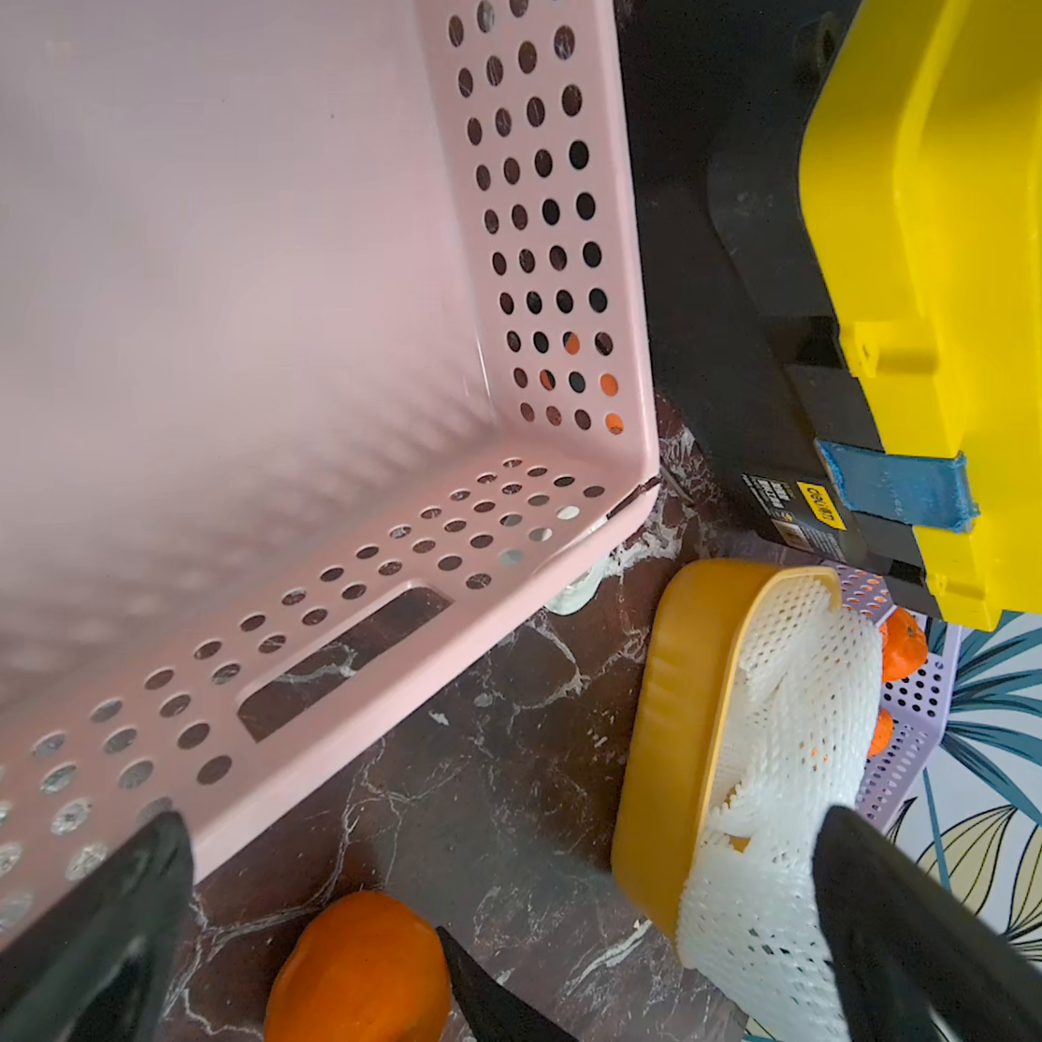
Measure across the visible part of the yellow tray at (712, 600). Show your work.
True size ≈ 21.8 cm
Opposite edges: (615, 879), (768, 565)
Size in pixels = sqrt((768 - 615)^2 + (879 - 565)^2) = 349 px
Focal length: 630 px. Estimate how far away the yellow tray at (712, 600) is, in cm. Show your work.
Distance from the camera = focal length * true size / size in pixels = 630 * 21.8 / 349 = 39.4 cm
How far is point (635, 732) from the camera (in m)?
0.411
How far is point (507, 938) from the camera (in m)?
0.369
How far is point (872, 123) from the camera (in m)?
0.162
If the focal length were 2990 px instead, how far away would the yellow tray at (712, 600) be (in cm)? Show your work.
Distance from the camera = focal length * true size / size in pixels = 2990 * 21.8 / 349 = 186.8 cm
